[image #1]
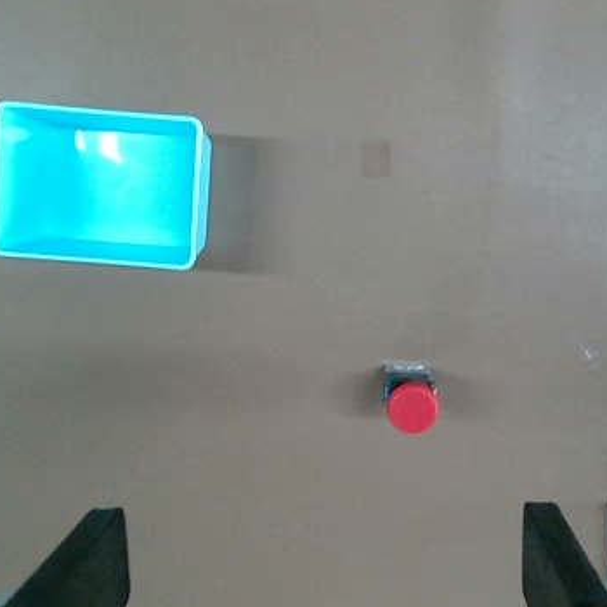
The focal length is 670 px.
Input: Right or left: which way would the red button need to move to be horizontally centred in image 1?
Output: left
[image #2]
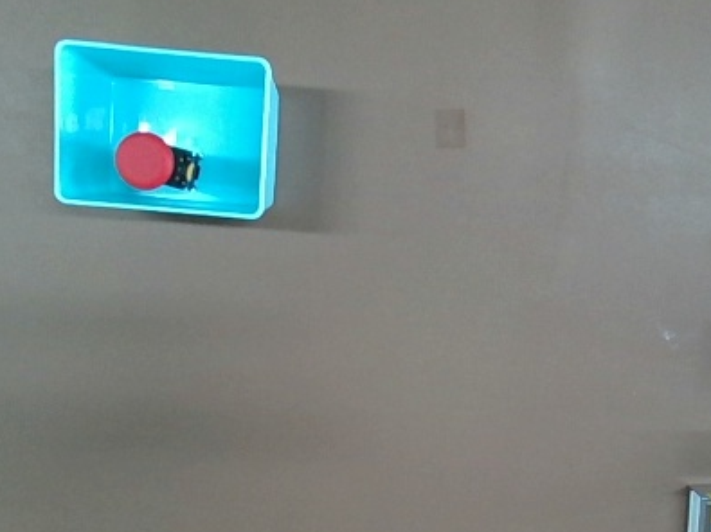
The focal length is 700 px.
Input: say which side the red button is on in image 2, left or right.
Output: left
